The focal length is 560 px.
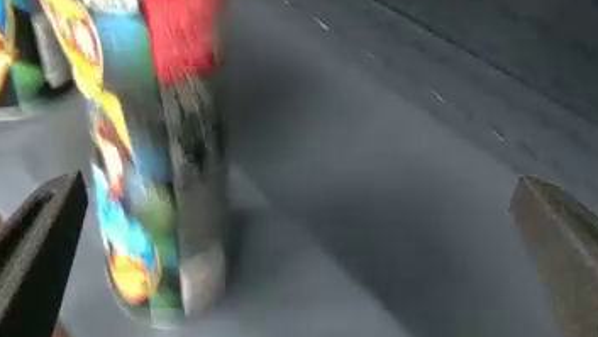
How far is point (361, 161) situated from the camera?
39.2 centimetres

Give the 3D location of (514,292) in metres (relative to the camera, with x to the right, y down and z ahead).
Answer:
(0.124, 0.072, 0.324)

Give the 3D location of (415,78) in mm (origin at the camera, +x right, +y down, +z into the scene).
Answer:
(88, -68, 433)

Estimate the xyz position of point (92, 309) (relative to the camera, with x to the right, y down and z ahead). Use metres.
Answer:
(-0.111, 0.075, 0.285)

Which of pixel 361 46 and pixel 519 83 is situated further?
pixel 361 46

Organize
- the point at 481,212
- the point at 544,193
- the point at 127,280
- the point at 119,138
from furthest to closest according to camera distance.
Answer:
1. the point at 481,212
2. the point at 127,280
3. the point at 119,138
4. the point at 544,193

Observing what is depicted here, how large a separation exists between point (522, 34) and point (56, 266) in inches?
12.96

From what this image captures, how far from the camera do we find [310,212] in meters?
0.354

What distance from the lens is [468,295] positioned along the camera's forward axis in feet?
1.045

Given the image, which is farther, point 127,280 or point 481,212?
point 481,212

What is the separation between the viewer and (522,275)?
332 millimetres

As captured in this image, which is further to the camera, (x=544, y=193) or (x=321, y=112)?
(x=321, y=112)

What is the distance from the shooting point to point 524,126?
1.229 feet

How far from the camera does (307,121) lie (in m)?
0.422

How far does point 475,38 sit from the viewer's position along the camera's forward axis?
38.2 centimetres

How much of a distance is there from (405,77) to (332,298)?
205 mm

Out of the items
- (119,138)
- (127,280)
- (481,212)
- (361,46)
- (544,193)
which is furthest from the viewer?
(361,46)

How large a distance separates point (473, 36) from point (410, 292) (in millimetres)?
179

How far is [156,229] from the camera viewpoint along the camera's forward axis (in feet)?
0.786

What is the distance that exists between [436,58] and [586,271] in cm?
33.2

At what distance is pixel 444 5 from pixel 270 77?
0.481ft

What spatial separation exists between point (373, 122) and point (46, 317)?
0.349m

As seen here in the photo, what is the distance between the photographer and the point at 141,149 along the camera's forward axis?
8.32 inches
